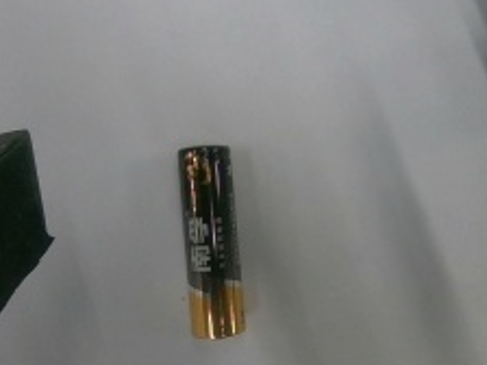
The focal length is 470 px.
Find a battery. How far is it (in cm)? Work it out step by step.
Position in the image: (207, 192)
Opposite edges: (202, 146), (219, 338)
Apparent size = sqrt((219 - 202)**2 + (338 - 146)**2) = 193 px
Real size ~ 4.9 cm
Depth = focal length * real size / apparent size = 470 * 4.9 / 193 = 11.9 cm
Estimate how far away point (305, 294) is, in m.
0.13
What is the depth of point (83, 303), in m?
0.13
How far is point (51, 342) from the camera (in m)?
0.13
